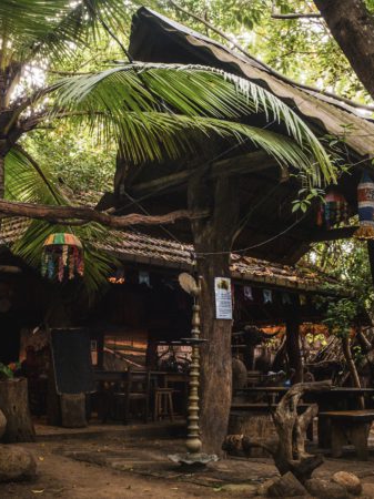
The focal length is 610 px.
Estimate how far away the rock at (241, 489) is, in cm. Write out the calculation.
Edges: (219, 490), (257, 489)
Real span ≈ 34.0 cm
Apparent span = sqrt((257 - 219)^2 + (490 - 489)^2) = 38 px
Depth = focal length * real span / apparent span = 610 * 34.0 / 38 = 545.8 cm
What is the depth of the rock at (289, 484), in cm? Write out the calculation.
Edges: (266, 495), (306, 489)
Real span ≈ 33.8 cm
Apparent span = sqrt((306 - 266)^2 + (495 - 489)^2) = 40 px
Depth = focal length * real span / apparent span = 610 * 33.8 / 40 = 515.5 cm
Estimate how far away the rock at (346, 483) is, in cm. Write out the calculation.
Edges: (333, 473), (362, 493)
Real span ≈ 30.2 cm
Apparent span = sqrt((362 - 333)^2 + (493 - 473)^2) = 35 px
Depth = focal length * real span / apparent span = 610 * 30.2 / 35 = 526.3 cm
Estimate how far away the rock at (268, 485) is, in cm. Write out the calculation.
Edges: (276, 476), (263, 496)
Real span ≈ 20.8 cm
Apparent span = sqrt((276 - 263)^2 + (496 - 476)^2) = 24 px
Depth = focal length * real span / apparent span = 610 * 20.8 / 24 = 528.7 cm
